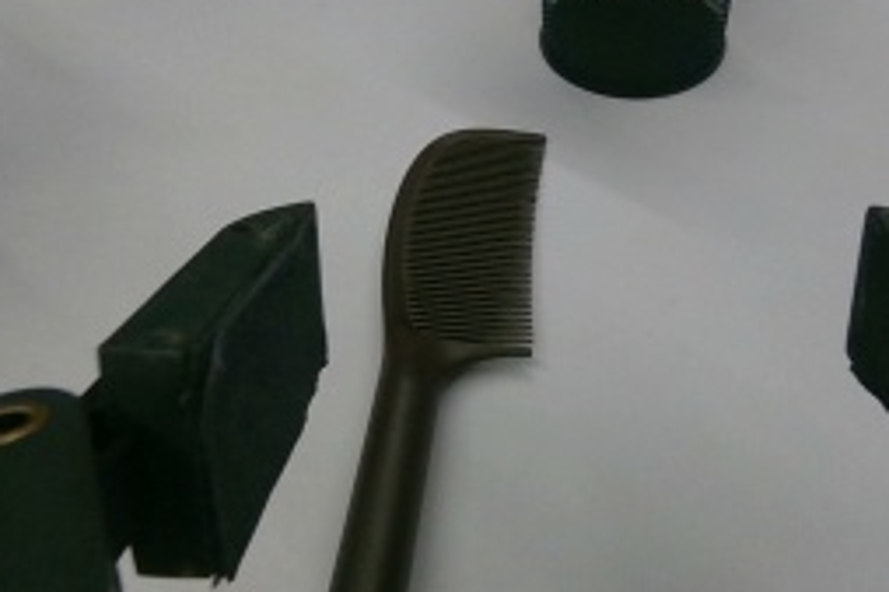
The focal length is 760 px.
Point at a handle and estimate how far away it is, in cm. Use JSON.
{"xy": [376, 562], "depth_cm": 18.6}
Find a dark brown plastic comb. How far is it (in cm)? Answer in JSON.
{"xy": [456, 264], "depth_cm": 25.7}
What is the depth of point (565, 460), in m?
0.214
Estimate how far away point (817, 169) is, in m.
0.287
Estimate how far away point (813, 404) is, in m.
0.223
